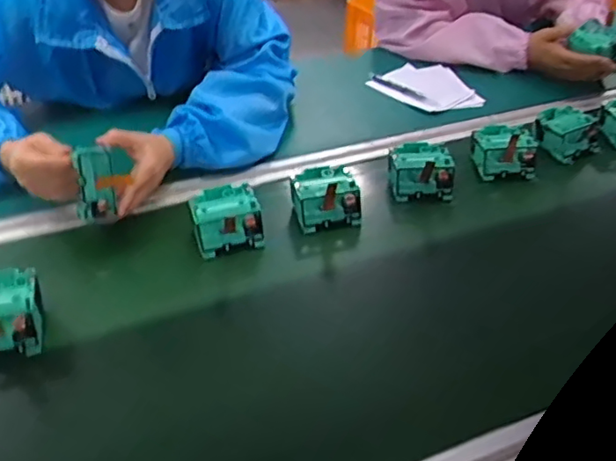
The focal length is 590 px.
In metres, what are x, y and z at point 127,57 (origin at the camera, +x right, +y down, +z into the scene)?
(-0.246, -0.235, 0.808)

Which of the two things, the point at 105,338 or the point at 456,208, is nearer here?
the point at 105,338

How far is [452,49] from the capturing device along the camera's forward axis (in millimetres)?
971

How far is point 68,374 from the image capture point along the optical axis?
0.548m

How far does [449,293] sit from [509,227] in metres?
0.120

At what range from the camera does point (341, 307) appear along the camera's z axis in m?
0.624

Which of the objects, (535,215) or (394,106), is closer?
(535,215)

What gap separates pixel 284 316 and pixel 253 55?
0.374m

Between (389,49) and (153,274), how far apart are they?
60.8cm

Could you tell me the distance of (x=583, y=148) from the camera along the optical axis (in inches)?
31.32

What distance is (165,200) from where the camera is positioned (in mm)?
718

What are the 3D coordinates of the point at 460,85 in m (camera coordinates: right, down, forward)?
(0.236, -0.223, 0.918)

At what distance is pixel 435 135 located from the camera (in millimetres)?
848

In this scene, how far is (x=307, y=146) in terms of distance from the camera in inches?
34.93

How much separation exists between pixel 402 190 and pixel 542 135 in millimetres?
229

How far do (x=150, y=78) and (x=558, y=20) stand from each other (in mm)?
735

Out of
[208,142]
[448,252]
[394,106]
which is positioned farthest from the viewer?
[394,106]

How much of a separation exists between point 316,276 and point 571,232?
30.6 centimetres

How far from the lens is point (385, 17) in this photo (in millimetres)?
980

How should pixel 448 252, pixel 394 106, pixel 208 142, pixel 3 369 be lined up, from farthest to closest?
1. pixel 394 106
2. pixel 208 142
3. pixel 448 252
4. pixel 3 369

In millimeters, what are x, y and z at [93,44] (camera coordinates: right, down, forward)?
(-282, -245, 783)

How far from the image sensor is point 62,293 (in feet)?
1.984

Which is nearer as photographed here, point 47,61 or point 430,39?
point 47,61
